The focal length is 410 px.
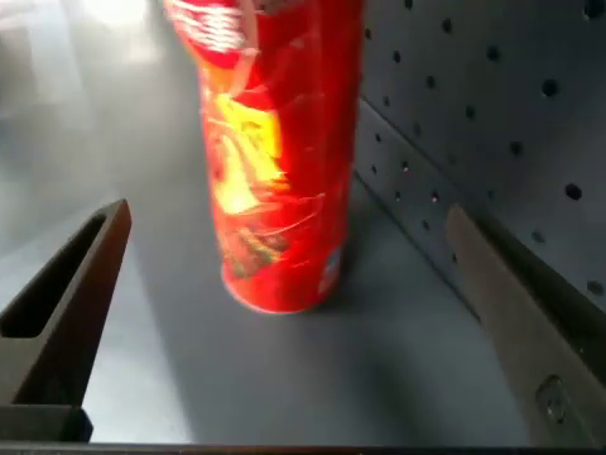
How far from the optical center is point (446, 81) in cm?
18.4

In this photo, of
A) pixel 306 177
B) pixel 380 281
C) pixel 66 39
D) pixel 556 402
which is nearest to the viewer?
pixel 556 402

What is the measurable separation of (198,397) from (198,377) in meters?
0.010

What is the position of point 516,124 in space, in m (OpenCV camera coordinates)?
(0.079, -0.038, 0.161)

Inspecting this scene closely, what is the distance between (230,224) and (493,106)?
115mm

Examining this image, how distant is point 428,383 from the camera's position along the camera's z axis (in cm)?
20.8

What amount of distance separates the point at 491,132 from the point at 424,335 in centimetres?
10.8

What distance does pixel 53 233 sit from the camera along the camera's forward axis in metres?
0.259

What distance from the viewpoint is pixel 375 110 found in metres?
0.241

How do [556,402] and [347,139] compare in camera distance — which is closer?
[556,402]

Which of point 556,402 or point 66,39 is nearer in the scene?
point 556,402

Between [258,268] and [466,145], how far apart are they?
107 millimetres

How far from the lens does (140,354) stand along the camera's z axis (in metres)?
0.213

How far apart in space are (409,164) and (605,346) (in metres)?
0.161

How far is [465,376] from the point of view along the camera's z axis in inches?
8.28

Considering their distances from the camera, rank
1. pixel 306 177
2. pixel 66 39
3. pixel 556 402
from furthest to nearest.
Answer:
pixel 66 39 → pixel 306 177 → pixel 556 402

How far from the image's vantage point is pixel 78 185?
285 millimetres

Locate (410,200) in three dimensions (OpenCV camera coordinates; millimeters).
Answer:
(60, -15, 241)

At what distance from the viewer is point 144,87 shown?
35.4 centimetres

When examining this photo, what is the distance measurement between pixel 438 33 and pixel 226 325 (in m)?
0.174

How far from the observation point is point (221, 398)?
202 millimetres

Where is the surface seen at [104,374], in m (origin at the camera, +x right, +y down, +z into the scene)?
(-0.104, 0.077, 0.206)
